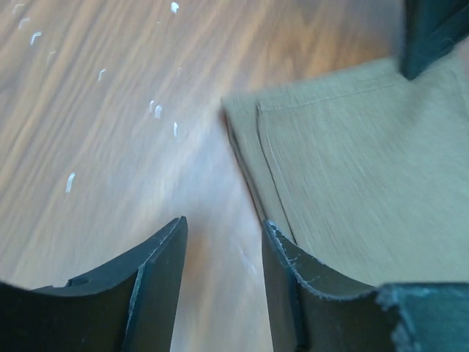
### Report the distance the cloth located at (352, 155) lies ahead of the fingertips along the gripper's heading.
105 millimeters

### Sideways distance, fingertips to the cloth located at (352, 155)?
right by 111 millimeters

